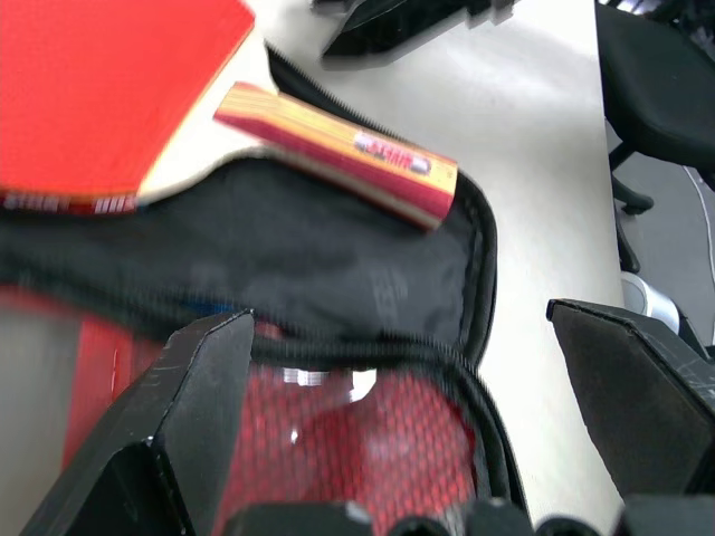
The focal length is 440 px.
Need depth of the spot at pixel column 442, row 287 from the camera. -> 7.0 inches
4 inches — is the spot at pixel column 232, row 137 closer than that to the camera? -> nope
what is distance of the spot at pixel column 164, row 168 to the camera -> 5.8 inches
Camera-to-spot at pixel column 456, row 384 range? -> 6.0 inches
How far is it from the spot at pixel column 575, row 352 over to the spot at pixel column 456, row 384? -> 2.5 inches
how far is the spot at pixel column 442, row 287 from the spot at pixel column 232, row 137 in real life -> 4.0 inches
